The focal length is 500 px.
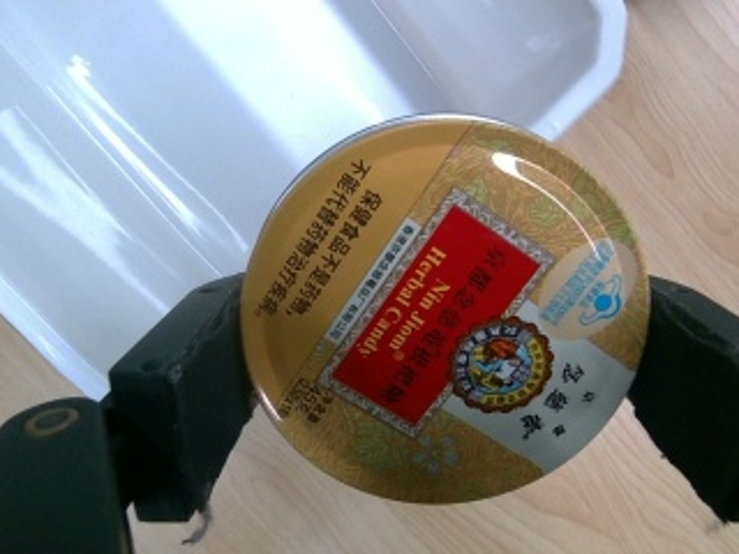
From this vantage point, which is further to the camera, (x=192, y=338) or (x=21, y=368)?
(x=21, y=368)

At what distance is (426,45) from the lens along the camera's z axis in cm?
25.1

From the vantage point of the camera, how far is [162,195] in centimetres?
25.3

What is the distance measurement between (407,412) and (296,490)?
0.216 meters

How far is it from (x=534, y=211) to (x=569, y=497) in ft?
0.858

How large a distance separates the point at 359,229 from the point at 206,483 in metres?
0.044

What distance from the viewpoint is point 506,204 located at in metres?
0.076

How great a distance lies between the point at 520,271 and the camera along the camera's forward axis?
0.256ft

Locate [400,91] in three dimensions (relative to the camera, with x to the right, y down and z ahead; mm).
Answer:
(16, -94, 253)

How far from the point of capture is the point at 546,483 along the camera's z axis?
279 millimetres

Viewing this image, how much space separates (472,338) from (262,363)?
0.035m

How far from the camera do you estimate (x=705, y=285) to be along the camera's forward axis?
0.271m

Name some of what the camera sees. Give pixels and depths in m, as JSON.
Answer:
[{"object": "tin", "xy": [444, 305], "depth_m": 0.080}]

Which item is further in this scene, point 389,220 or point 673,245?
point 673,245

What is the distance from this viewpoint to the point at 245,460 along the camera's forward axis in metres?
0.271

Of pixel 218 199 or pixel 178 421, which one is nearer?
pixel 178 421

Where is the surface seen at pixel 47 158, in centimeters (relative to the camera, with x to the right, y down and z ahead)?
(-15.5, -5.7, 24.9)

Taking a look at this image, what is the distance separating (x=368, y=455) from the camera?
86mm
